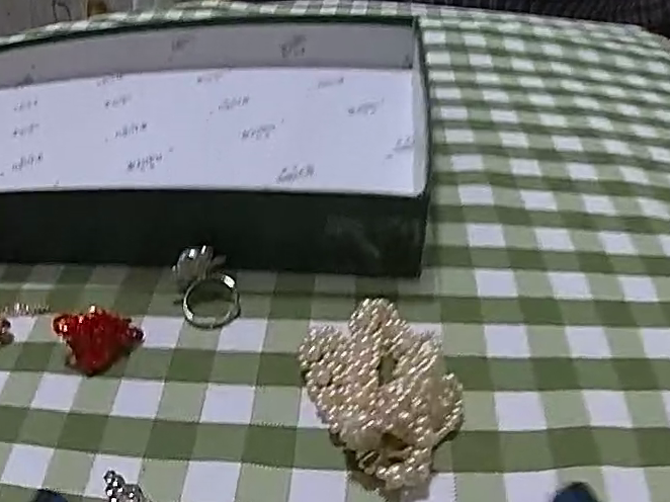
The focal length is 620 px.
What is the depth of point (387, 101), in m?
0.323
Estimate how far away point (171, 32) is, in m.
0.362
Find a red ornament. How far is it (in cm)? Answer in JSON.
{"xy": [95, 334], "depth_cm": 19.1}
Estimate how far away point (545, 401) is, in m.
0.177
